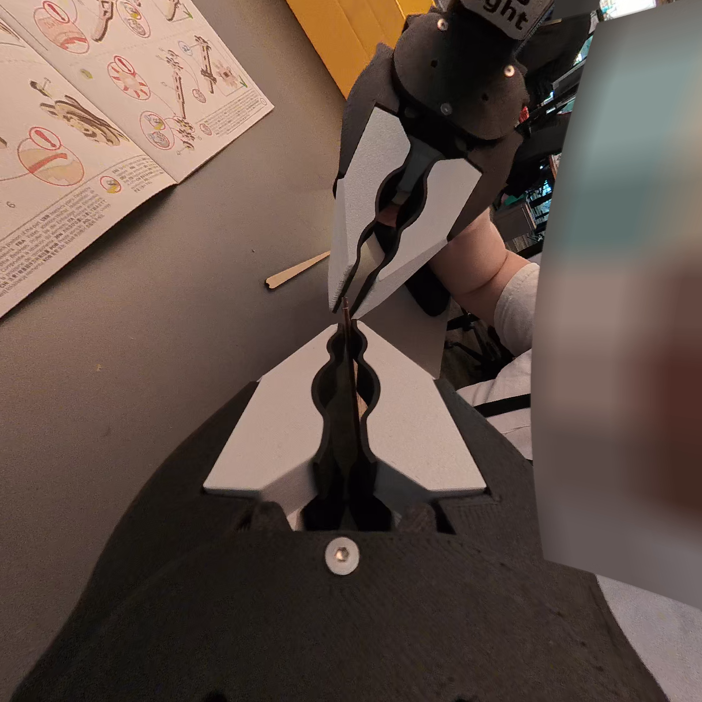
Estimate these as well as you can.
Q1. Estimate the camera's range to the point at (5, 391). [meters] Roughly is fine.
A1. 0.13 meters.

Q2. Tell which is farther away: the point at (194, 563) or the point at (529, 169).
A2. The point at (529, 169).

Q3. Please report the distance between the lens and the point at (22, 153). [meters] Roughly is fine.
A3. 0.13 meters.

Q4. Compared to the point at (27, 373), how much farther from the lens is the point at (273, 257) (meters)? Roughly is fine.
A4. 0.12 meters.

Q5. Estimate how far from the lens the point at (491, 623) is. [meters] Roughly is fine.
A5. 0.04 meters.

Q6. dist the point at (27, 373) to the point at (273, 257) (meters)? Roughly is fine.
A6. 0.17 meters.

